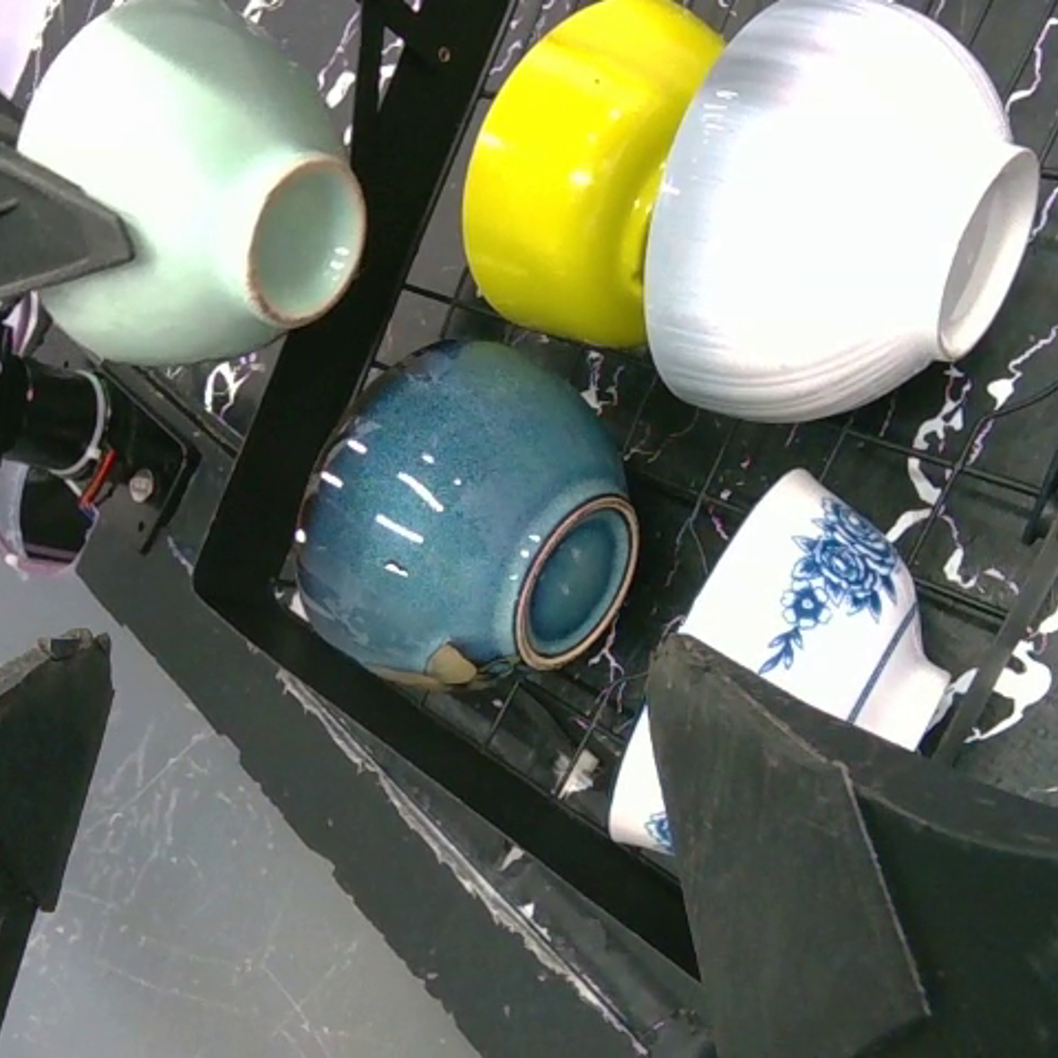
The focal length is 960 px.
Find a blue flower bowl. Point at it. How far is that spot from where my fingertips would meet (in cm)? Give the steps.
Where the fingertips would meet: at (372, 652), depth ≈ 14.9 cm
Blue flower bowl: at (470, 534), depth ≈ 27.8 cm
Ahead = object depth - fingertip depth = 27.8 - 14.9 = 12.9 cm
Right of the fingertips ≈ 2.2 cm
Down from the fingertips ≈ -1.9 cm
Total distance = sqrt(ahead^2 + right^2 + down^2) = sqrt(12.9^2 + 2.2^2 + (-1.9)^2) = 13.2 cm
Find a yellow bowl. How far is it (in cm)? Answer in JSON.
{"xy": [594, 100], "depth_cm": 27.4}
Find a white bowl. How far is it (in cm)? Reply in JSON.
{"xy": [845, 203], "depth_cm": 22.6}
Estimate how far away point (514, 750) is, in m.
0.392
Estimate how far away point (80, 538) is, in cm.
60.0
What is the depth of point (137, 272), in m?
0.276
